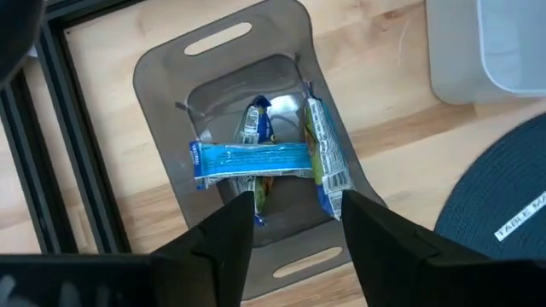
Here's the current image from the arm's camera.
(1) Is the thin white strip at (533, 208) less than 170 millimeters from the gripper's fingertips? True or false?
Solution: false
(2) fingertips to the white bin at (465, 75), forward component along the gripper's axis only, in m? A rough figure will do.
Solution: 0.13 meters along the approach axis.
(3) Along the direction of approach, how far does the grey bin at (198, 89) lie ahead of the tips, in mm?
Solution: The grey bin at (198, 89): 181 millimeters.
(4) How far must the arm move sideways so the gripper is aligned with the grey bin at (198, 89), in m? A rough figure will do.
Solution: Approximately 0.09 meters to the left.
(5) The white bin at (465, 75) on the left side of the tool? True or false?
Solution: false
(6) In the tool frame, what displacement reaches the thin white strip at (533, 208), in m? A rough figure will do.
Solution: Move the gripper 0.24 meters to the right, 0.08 meters down and 0.14 meters forward.
